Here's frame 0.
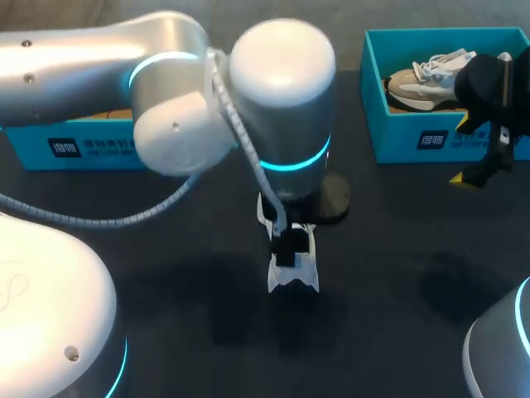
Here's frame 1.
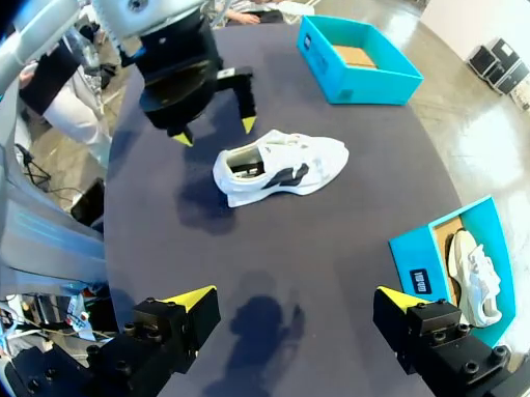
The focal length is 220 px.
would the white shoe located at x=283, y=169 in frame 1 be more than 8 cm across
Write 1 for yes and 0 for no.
1
